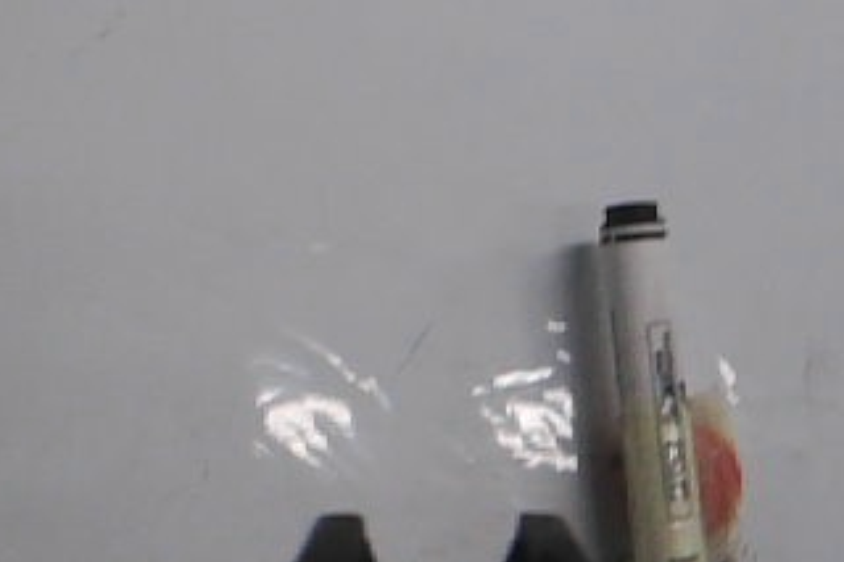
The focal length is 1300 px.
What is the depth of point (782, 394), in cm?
31.5
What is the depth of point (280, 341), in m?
0.29
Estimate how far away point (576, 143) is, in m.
0.31
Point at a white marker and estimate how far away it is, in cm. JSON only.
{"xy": [668, 529], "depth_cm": 28.6}
